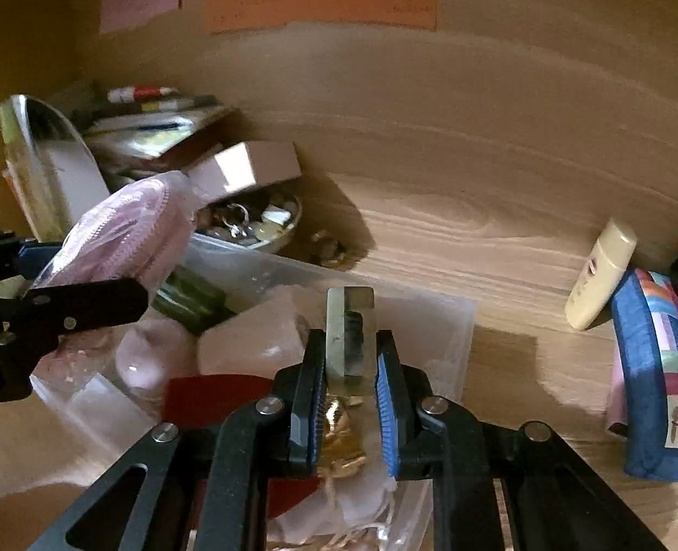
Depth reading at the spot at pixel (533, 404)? 7.9 inches
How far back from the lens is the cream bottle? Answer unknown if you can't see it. 8.1 inches
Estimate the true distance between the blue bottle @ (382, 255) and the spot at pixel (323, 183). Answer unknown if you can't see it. unknown
